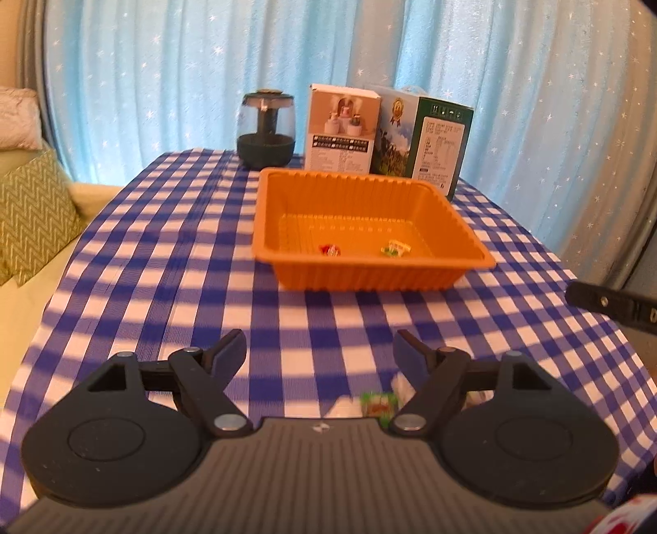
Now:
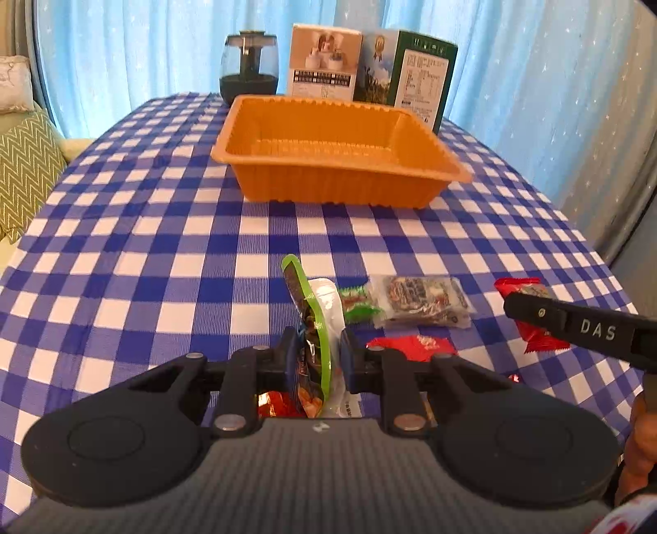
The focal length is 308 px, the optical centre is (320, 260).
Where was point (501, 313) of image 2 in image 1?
hidden
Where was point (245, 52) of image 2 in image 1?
[262, 112]
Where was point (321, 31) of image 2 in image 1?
[340, 95]
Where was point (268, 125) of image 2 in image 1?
[293, 200]
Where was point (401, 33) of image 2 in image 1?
[421, 100]
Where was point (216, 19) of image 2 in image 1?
[229, 71]
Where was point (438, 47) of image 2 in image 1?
[455, 112]
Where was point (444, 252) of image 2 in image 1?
[470, 333]
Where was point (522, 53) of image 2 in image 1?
[528, 103]
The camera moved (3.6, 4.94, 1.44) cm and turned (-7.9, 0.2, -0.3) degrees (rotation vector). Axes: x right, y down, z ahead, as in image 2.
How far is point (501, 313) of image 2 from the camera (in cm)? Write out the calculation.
Same point in image 1: hidden, so can't triangulate
Estimated depth ≈ 24.8 cm
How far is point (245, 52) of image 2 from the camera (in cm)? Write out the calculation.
Same point in image 1: (262, 112)
Lens distortion: too large to triangulate
Estimated depth ≈ 51.1 cm
